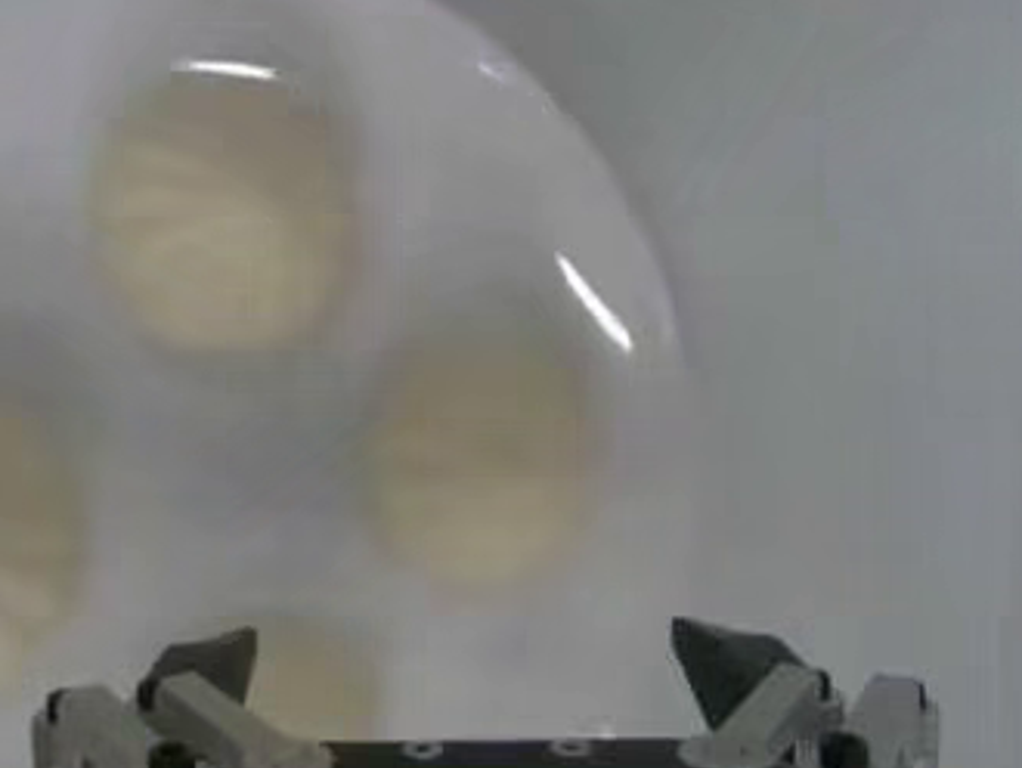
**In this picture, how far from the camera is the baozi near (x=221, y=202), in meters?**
0.306 m

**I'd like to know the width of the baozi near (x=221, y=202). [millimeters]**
79 mm

